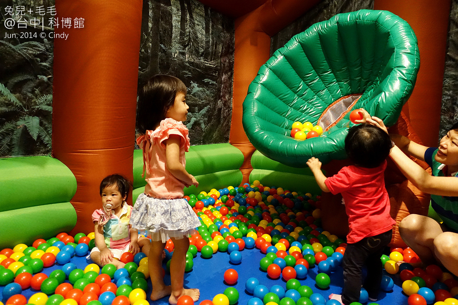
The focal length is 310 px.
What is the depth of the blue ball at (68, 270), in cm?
191.1
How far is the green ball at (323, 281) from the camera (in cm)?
182.1
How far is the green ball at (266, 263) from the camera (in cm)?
203.3
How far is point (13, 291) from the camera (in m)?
1.642
